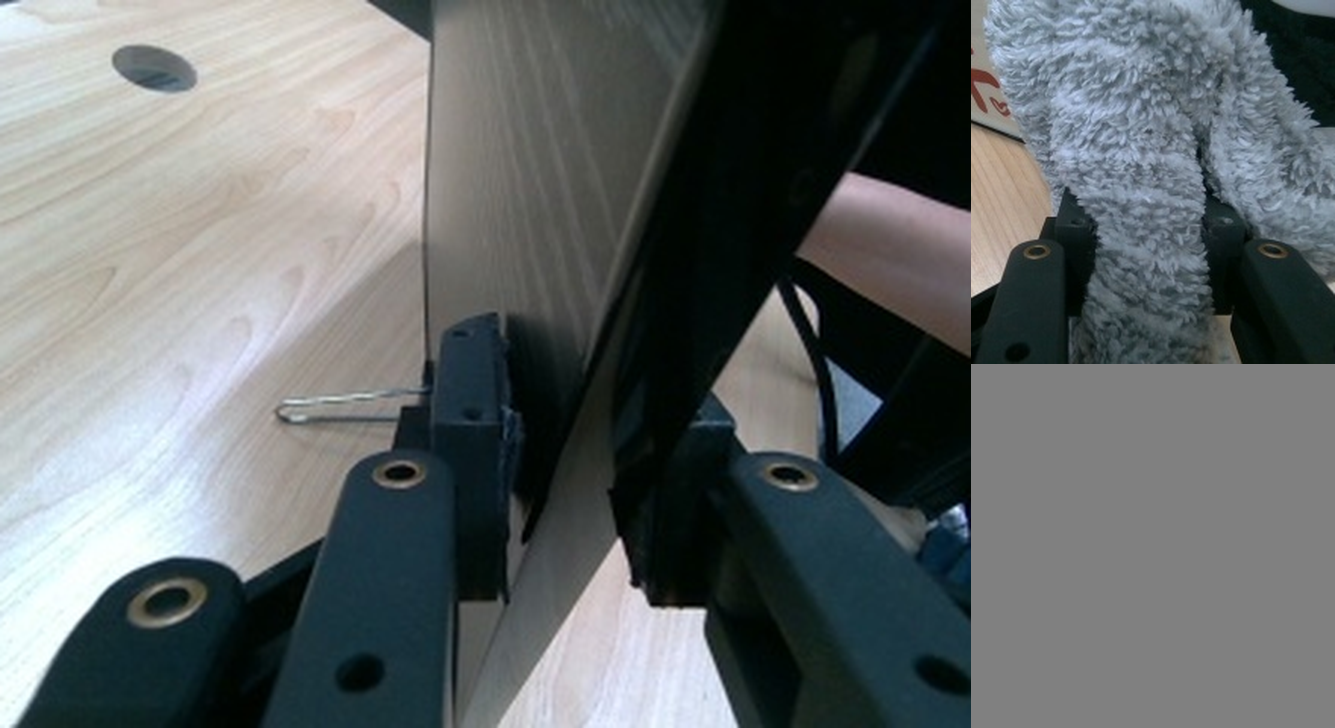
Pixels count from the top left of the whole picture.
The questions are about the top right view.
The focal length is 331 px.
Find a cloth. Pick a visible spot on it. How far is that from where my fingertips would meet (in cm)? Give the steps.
Where the fingertips would meet: at (1134, 200), depth ~ 11.2 cm
Cloth: at (1144, 152), depth ~ 7.6 cm
Forward = object depth - fingertip depth = 7.6 - 11.2 = -3.6 cm
Right of the fingertips ~ 0.0 cm
Down from the fingertips ~ -1.3 cm
Total distance = sqrt(forward**2 + right**2 + down**2) = sqrt((-3.6)**2 + 0.0**2 + (-1.3)**2) = 3.8 cm
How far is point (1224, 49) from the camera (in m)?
0.070
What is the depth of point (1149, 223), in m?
0.076
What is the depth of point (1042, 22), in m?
0.077
